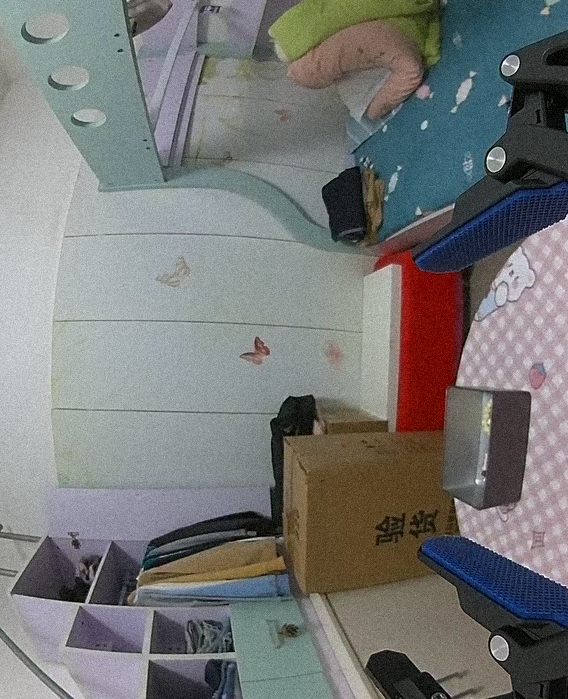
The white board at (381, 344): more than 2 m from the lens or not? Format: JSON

{"answer": false}

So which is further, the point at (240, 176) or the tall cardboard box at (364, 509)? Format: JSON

{"answer": "point at (240, 176)"}

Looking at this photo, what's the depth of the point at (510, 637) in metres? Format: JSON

{"answer_m": 0.05}

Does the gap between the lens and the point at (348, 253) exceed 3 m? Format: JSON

{"answer": false}

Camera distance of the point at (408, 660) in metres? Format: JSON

{"answer_m": 0.10}

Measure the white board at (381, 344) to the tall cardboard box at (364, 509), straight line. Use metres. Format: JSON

{"answer_m": 0.76}

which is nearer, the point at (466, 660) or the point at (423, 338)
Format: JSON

{"answer": "point at (466, 660)"}

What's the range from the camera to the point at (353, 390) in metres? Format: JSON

{"answer_m": 1.78}

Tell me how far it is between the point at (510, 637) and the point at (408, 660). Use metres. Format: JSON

{"answer_m": 0.08}

